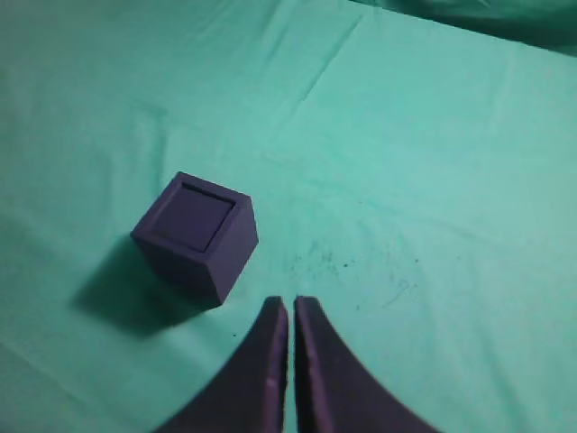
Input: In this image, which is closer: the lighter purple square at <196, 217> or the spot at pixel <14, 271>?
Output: lighter purple square at <196, 217>
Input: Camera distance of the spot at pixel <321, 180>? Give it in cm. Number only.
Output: 52.0
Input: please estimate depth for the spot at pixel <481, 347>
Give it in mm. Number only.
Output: 401
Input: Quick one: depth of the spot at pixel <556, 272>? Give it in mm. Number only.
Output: 441
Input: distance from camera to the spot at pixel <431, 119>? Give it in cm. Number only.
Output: 57.3
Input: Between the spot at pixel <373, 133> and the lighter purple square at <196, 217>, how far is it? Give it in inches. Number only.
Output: 10.6
